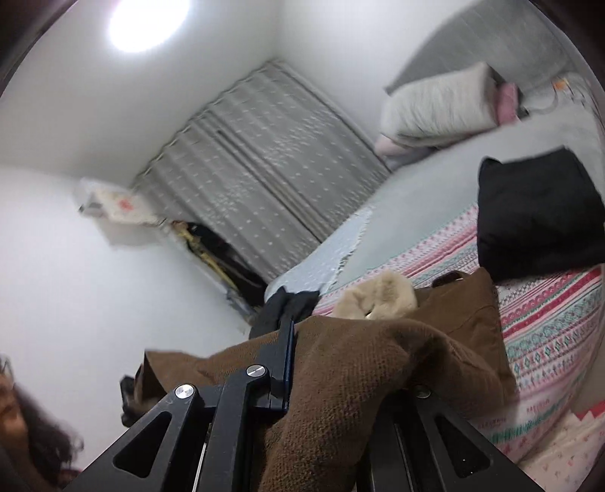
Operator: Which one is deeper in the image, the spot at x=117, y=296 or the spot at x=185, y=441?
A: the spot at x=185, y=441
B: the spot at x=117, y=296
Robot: B
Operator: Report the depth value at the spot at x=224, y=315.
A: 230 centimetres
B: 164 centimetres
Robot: A
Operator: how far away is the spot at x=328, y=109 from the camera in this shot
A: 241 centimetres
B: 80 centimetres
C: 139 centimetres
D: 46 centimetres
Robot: A
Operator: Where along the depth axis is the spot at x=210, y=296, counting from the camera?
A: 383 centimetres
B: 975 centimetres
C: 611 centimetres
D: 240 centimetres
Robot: D
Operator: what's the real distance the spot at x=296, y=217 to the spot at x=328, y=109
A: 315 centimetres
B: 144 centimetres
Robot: B
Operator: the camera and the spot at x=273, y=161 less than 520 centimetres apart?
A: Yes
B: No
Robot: A
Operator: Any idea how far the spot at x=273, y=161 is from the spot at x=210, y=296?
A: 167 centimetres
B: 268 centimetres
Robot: A
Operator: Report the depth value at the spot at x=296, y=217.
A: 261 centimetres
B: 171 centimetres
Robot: A
